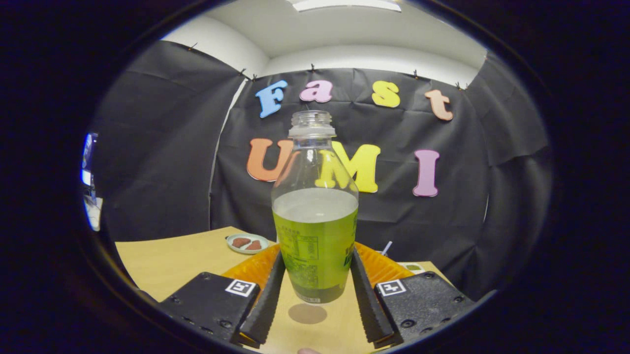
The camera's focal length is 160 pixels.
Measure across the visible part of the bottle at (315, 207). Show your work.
Physical span ≈ 5.7 cm
Endpoints: (272, 207), (357, 207)
Span in pixels = 357 - 272 = 85 px
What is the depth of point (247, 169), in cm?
93.1
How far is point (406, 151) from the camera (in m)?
0.756
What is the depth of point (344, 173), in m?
0.105
